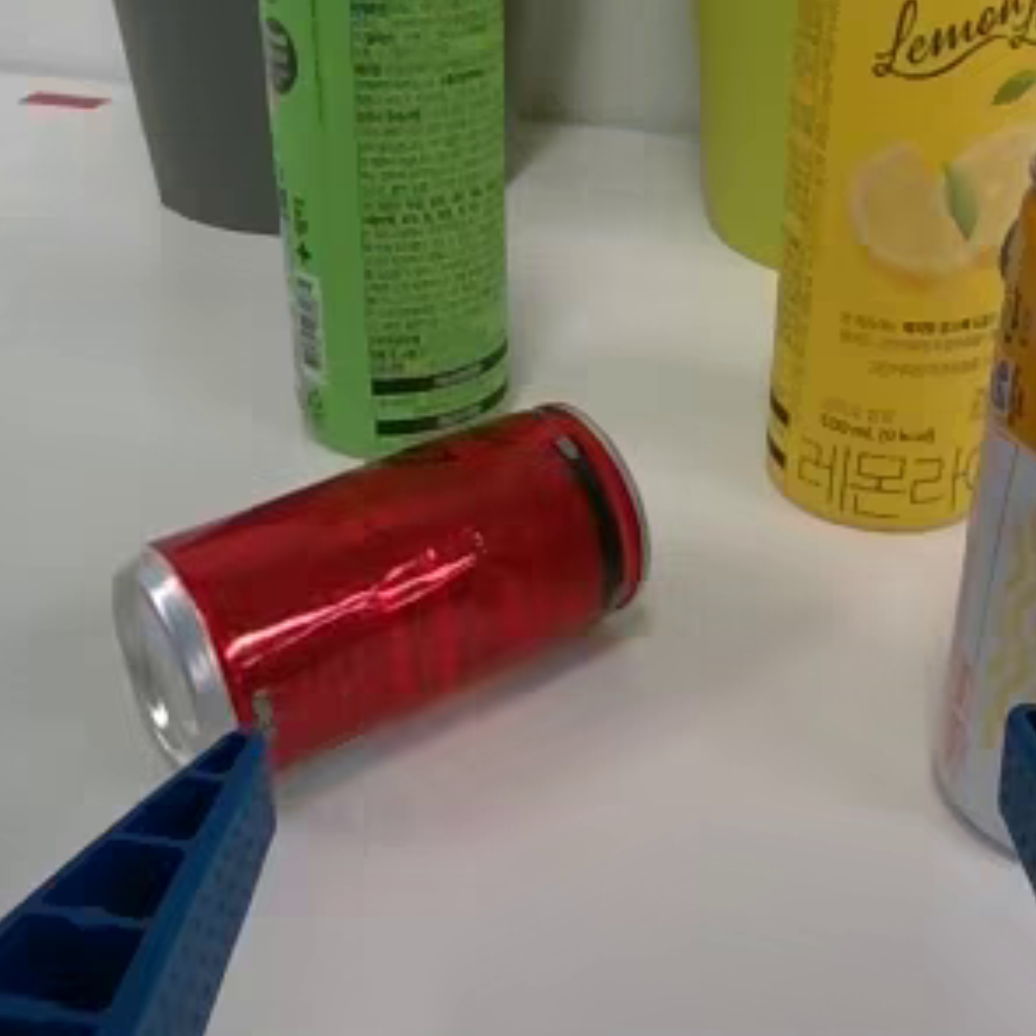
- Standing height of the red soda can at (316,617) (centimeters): 5.5
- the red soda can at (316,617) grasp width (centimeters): 5.0
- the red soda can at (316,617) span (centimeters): 10.9
